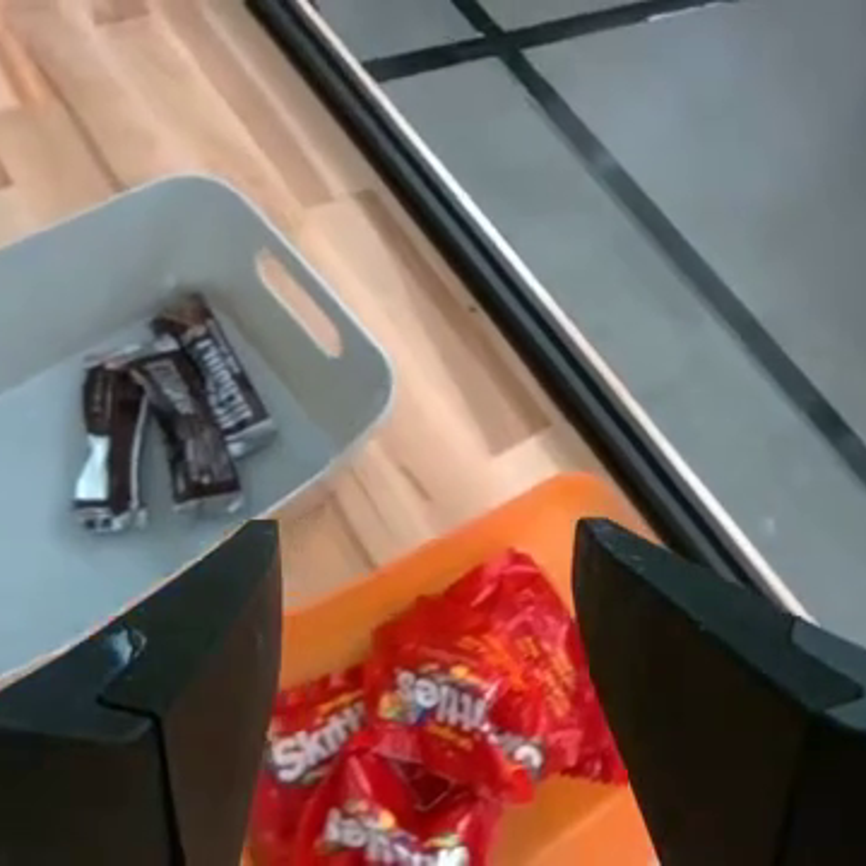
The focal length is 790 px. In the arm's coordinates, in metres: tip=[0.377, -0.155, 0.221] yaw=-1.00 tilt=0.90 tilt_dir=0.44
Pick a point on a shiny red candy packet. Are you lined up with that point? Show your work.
Shiny red candy packet: at (369, 819)
Where the gripper would land if it went straight down: (314, 759)
Gap right in the picture ≈ 0.018 m
Gap up in the picture ≈ -0.020 m
Picture right, in the arm's axes = (cos(yaw), sin(yaw)) = (cos(-1.00), sin(-1.00)) = (0.540, -0.841)
Picture up, in the arm's axes = (-sin(yaw), cos(yaw)) = (0.841, 0.540)
Move = gap right * picture right + gap up * picture up = 0.018 * (0.540, -0.841) + (-0.020) * (0.841, 0.540) = (-0.007, -0.026) m
Target = tip + move = (0.377, -0.155) + (-0.007, -0.026) = (0.370, -0.181) m
Distance to move = sqrt((-0.007)^2 + (-0.026)^2) = 0.027 m
Lined up (within 0.02 m)? 0.027 >= 0.02, so no
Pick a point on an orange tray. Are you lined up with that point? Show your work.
Orange tray: at (578, 826)
Where the gripper would land if it went straight down: (314, 759)
Gap right in the picture ≈ 0.099 m
Gap up in the picture ≈ -0.021 m
Picture right, in the arm's axes = (cos(yaw), sin(yaw)) = (cos(-1.00), sin(-1.00)) = (0.540, -0.841)
Picture up, in the arm's axes = (-sin(yaw), cos(yaw)) = (0.841, 0.540)
Move = gap right * picture right + gap up * picture up = 0.099 * (0.540, -0.841) + (-0.021) * (0.841, 0.540) = (0.036, -0.095) m
Target = tip + move = (0.377, -0.155) + (0.036, -0.095) = (0.413, -0.250) m
Distance to move = sqrt(0.036^2 + (-0.095)^2) = 0.102 m
Lined up (within 0.02 m)? 0.102 >= 0.02, so no
